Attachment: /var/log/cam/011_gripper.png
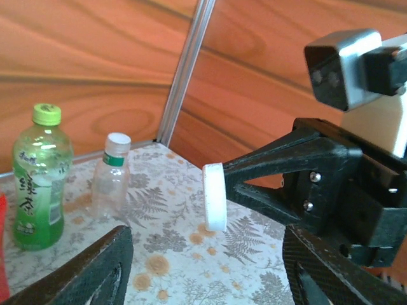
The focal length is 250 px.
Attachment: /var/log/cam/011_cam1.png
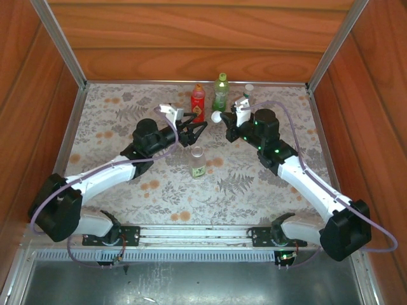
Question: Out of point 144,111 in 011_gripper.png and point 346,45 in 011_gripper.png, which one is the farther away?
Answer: point 144,111 in 011_gripper.png

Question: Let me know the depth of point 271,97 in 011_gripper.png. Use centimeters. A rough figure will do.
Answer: ~67 cm

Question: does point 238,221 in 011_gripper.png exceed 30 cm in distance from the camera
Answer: yes

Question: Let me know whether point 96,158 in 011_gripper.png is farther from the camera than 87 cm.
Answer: no

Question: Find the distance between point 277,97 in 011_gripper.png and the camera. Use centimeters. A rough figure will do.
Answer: ~66 cm

